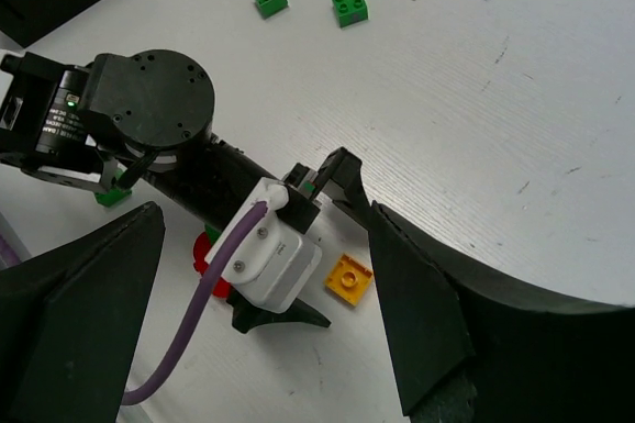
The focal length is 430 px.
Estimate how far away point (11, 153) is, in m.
0.263
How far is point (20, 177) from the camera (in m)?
0.502
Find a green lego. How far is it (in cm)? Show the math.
Position in the image: (351, 6)
Edge pixels: (336, 11), (365, 1)
Size in the image = √((365 − 336)² + (11 − 1)²) = 31 px
Physical size ≈ 3.2 cm
Distance from the camera = focal length × physical size ÷ size in the image = 430 × 3.2 ÷ 31 = 44.4 cm
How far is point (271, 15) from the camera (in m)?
0.498
